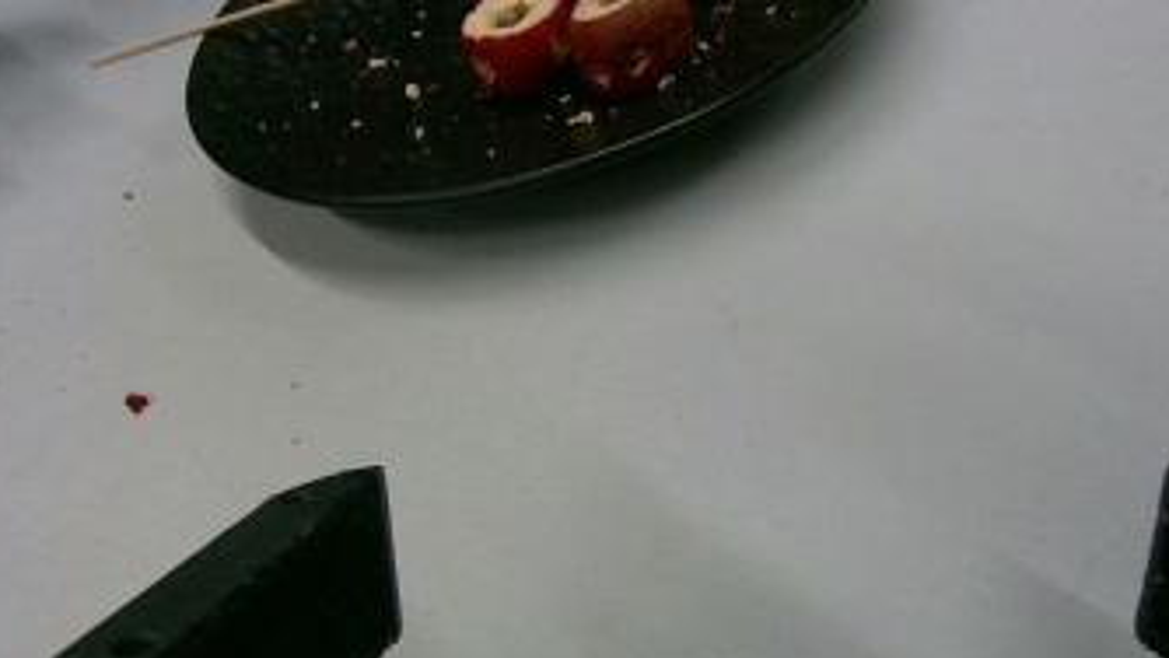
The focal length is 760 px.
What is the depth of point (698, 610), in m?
0.124
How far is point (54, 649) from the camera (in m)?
0.142
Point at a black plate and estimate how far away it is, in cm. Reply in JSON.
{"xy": [313, 127], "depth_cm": 20.3}
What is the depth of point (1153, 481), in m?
0.121
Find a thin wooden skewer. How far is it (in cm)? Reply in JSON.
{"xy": [148, 43], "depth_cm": 29.4}
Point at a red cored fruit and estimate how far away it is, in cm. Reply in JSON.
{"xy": [631, 36], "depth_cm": 17.5}
